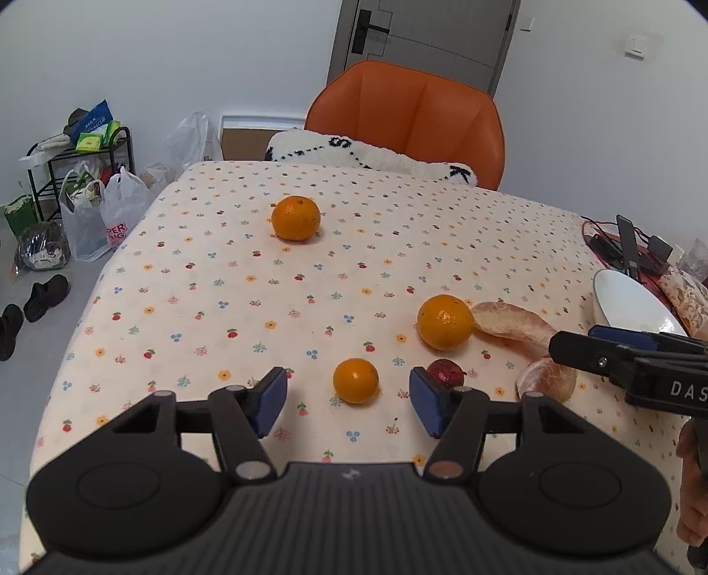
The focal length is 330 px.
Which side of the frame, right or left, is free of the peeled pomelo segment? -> Left.
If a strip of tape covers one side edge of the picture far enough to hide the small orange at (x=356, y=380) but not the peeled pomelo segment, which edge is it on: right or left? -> Left.
